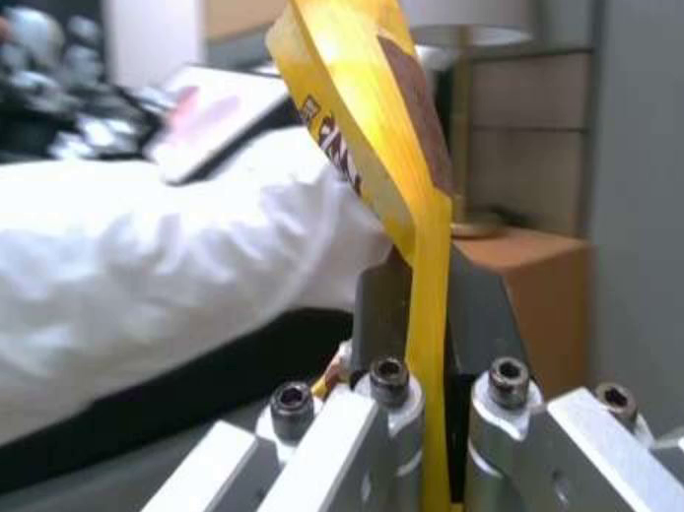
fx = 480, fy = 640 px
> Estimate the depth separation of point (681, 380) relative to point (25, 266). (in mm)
208 mm
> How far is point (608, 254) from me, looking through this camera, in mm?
1000 mm
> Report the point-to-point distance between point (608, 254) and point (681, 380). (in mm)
237 mm
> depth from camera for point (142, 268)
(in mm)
787 mm
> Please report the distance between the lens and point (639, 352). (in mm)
984 mm
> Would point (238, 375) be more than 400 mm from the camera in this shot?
yes
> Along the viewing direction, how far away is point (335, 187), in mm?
910 mm
